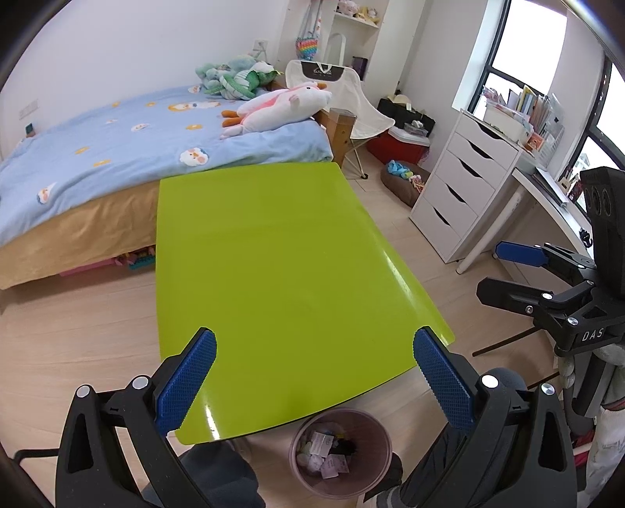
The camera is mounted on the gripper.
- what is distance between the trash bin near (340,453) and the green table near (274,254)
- 544 mm
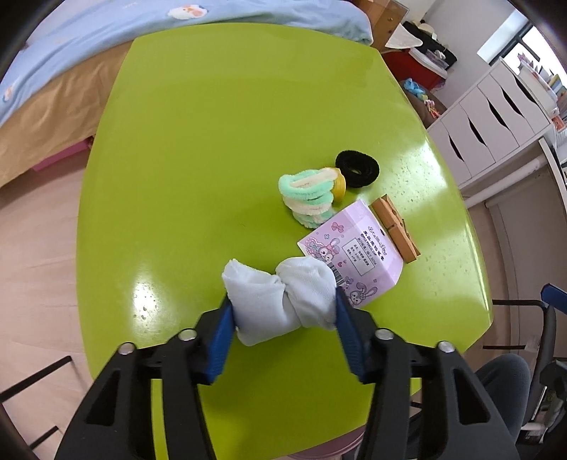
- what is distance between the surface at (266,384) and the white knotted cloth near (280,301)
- 65 mm
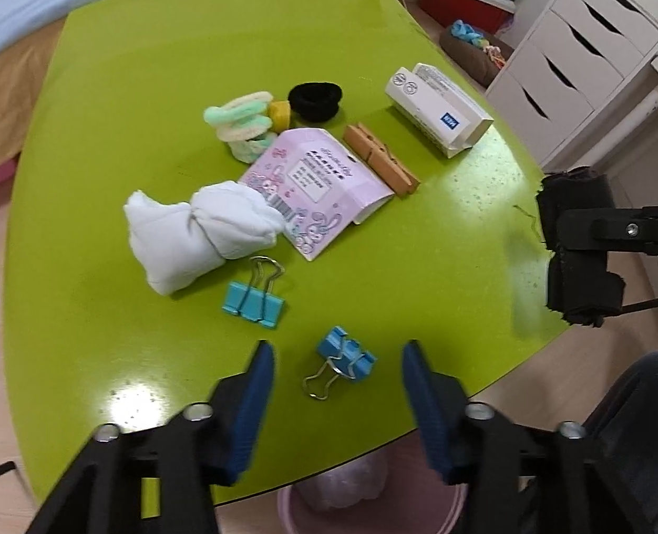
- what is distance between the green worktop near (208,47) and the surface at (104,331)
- 248 mm
